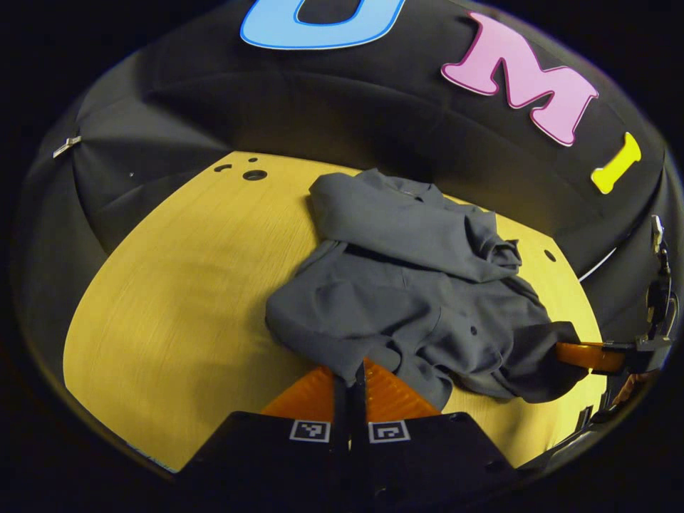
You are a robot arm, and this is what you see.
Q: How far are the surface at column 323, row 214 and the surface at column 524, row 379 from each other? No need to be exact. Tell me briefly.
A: ~36 cm
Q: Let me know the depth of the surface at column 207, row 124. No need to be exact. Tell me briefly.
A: Roughly 40 cm.
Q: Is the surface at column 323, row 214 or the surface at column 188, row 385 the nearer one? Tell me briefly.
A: The surface at column 188, row 385 sits closer.
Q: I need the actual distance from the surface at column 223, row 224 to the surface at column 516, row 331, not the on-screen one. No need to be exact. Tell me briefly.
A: Close to 46 cm.
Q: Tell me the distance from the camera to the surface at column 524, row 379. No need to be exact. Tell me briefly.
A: About 16 cm from the camera.
